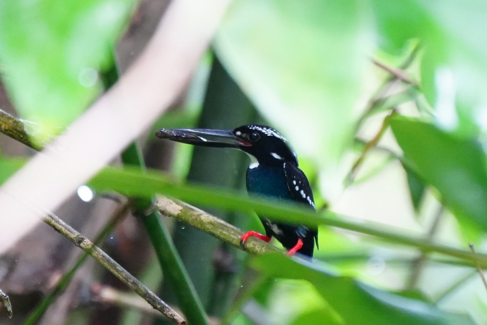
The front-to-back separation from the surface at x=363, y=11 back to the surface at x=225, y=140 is 14.9 centimeters.
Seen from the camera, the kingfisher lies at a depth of 35.0 centimeters.
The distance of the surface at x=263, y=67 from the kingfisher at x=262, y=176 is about 19.1 centimeters.
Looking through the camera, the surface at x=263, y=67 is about 16.1 centimeters away.
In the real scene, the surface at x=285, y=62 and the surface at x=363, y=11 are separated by 2.2 centimeters, point to point.
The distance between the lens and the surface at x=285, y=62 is 16.2 centimeters.
